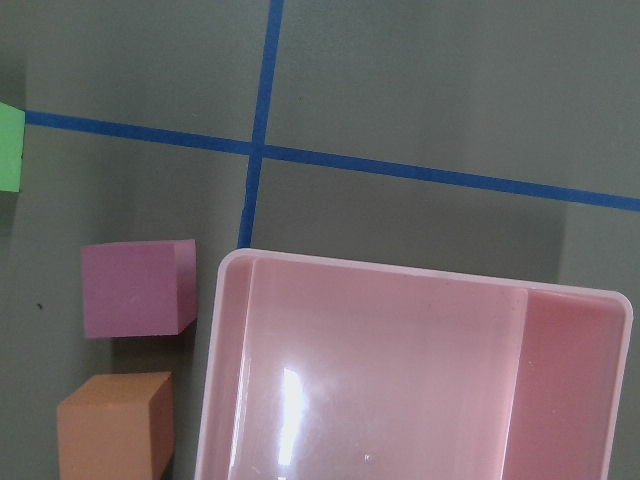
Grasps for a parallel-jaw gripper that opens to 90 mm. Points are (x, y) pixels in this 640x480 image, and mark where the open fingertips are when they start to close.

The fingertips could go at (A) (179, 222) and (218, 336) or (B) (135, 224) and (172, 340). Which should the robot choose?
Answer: B

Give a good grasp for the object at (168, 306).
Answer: [[123, 340], [169, 226]]

